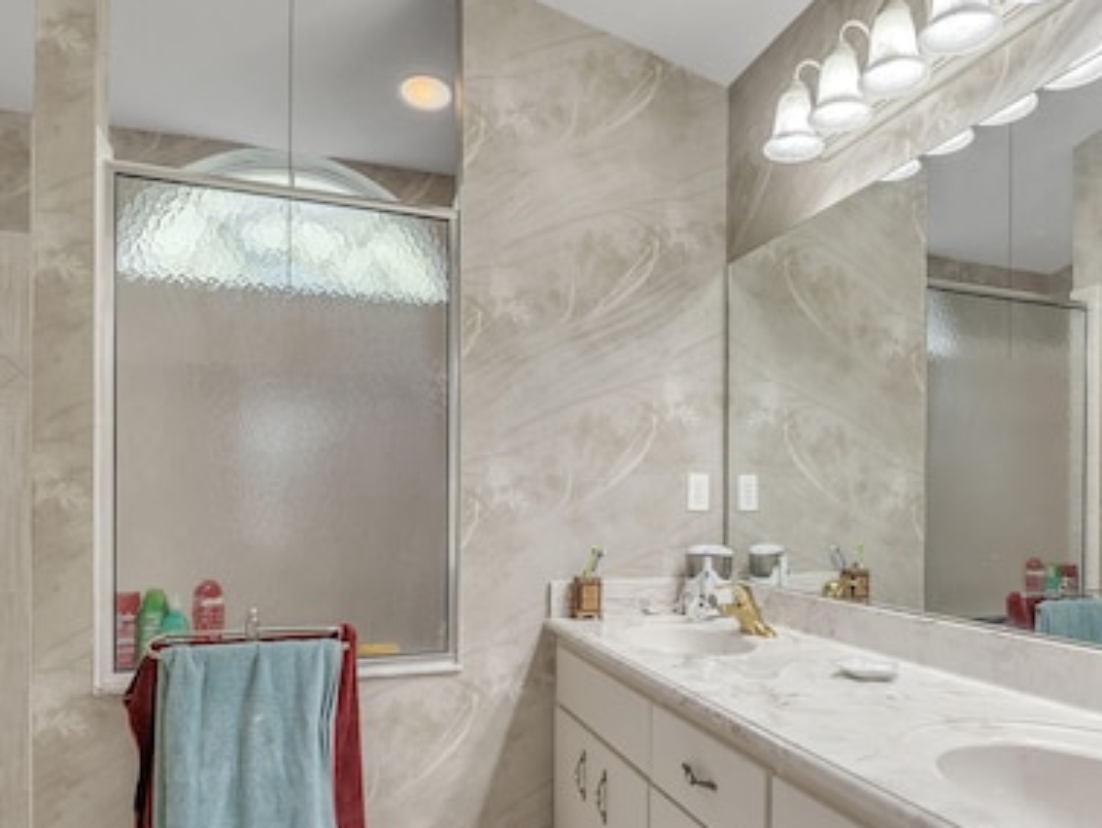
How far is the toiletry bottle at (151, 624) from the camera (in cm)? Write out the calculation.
Edge pixels: (155, 588), (137, 660)
Physical size ≈ 18.5 cm
Size in pixels = √((155 − 137)² + (660 − 588)²) = 74 px
Focal length ≈ 800 px
Depth = focal length × physical size / size in pixels = 800 × 18.5 / 74 = 200.0 cm
